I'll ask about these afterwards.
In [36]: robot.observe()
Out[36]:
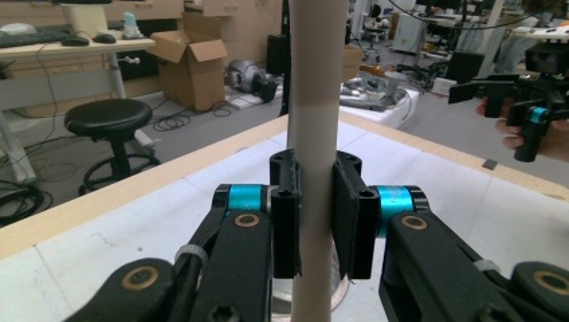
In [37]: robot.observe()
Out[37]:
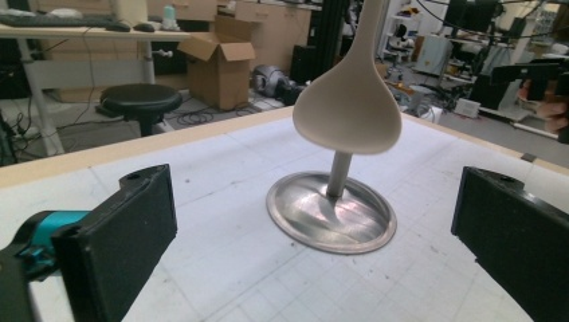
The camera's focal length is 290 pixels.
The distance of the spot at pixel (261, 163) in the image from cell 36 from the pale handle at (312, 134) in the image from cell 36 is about 0.45 m.
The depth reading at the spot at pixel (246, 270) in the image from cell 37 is 0.24 m.
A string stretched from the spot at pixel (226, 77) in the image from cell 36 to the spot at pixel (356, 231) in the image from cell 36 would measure 2.70 m.
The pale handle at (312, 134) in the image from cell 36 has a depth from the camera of 0.08 m.
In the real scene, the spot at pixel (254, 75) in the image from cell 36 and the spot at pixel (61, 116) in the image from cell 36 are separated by 1.51 m, point to point.
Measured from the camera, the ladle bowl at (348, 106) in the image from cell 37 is 0.27 m away.
